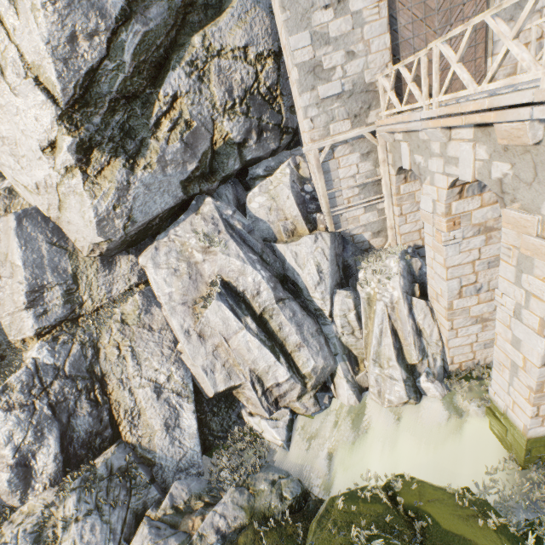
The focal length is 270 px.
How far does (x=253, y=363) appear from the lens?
31.7 feet

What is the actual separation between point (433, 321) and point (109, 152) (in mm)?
12290

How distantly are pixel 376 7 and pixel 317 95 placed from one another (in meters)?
2.69

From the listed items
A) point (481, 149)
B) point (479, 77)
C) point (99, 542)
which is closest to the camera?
point (481, 149)

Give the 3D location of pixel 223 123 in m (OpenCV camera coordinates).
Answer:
(-1.79, -5.42, 9.94)

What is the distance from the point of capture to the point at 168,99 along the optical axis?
911cm

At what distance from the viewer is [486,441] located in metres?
7.43

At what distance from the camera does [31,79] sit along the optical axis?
8039mm

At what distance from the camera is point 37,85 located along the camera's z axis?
8055 mm

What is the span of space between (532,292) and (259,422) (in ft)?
28.6

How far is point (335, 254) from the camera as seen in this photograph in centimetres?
1036

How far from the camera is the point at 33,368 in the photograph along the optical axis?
961 centimetres

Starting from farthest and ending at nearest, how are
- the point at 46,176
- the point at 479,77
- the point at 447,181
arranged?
the point at 46,176 → the point at 479,77 → the point at 447,181

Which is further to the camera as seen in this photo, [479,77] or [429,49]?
[479,77]

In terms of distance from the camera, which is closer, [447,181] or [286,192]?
[447,181]

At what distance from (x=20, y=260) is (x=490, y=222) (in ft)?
52.0

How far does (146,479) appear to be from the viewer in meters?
8.89

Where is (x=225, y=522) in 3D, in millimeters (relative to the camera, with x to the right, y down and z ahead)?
(-1247, 6592, 7188)

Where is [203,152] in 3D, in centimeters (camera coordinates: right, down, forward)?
(-251, -438, 997)

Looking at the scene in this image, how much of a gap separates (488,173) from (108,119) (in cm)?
1063

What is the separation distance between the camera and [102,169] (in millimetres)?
9266

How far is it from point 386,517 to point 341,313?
18.2 feet
